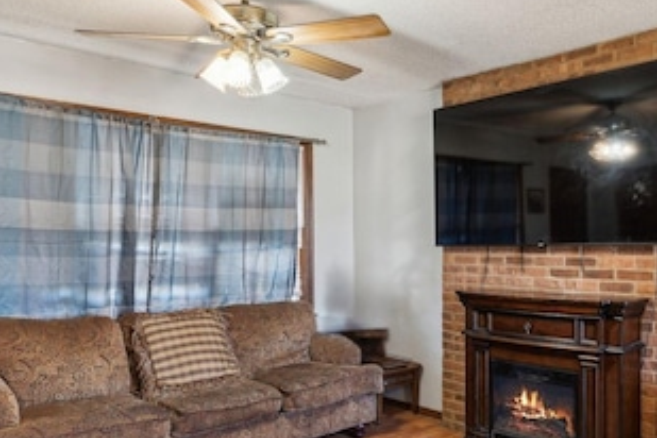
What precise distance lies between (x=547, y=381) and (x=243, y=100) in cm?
282

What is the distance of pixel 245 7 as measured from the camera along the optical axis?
2.52m

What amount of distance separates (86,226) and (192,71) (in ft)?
3.98

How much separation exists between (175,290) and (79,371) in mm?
883

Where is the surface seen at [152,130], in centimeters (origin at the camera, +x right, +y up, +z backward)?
(-110, 55, -401)

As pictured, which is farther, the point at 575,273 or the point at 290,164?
the point at 290,164

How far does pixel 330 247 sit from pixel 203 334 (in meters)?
1.51

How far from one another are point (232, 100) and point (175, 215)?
0.94 meters

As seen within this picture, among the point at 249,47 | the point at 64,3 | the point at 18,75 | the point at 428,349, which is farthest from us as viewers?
the point at 428,349

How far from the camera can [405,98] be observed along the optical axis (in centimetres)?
463

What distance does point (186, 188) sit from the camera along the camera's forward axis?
162 inches

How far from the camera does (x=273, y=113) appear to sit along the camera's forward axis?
183 inches

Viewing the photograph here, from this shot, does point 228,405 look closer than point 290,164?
Yes

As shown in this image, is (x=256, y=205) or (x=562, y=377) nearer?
(x=562, y=377)

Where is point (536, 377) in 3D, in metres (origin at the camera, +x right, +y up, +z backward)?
(1.17, -0.89, -3.23)

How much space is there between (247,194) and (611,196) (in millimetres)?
2449

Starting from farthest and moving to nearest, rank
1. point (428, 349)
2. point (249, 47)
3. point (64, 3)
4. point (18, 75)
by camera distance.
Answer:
point (428, 349), point (18, 75), point (64, 3), point (249, 47)

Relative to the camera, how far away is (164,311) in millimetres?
3968

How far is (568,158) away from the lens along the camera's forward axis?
329 centimetres

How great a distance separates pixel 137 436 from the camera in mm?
2881

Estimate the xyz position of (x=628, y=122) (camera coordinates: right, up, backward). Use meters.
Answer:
(1.56, 0.50, -3.02)

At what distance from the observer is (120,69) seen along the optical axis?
396 cm

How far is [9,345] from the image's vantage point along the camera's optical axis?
126 inches
